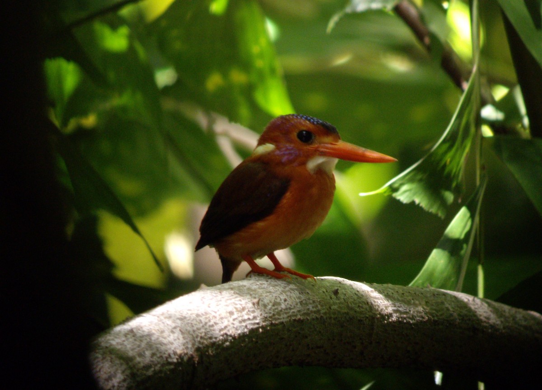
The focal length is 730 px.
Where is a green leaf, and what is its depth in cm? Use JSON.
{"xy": [440, 161], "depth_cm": 30.0}
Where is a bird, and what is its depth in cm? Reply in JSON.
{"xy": [277, 194], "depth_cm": 30.4}
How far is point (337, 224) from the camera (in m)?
0.396
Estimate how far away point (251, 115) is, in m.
0.385
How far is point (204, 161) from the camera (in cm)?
39.9
